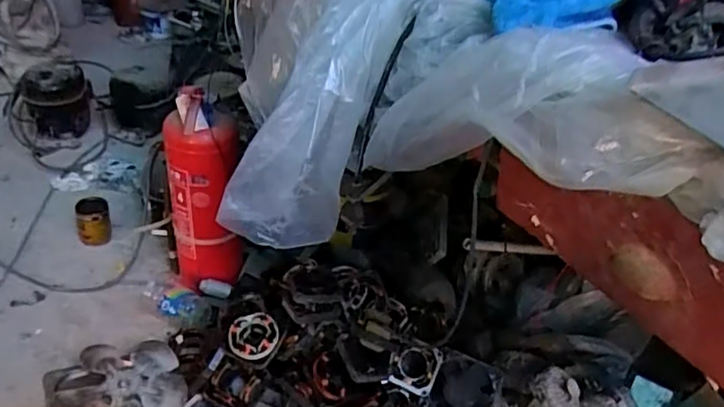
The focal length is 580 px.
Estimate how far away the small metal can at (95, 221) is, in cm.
126.3
